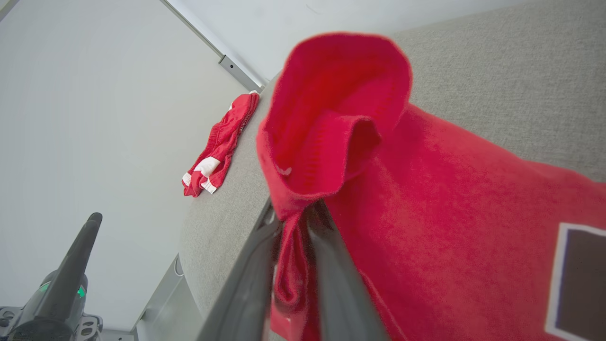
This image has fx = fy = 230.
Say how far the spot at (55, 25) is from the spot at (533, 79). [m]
1.051

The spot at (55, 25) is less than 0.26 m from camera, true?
no

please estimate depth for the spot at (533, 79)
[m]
0.134

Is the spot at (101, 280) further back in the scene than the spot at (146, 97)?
yes

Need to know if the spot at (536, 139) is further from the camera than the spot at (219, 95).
no

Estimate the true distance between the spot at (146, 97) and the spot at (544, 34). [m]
1.014

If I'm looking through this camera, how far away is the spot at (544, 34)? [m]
0.141

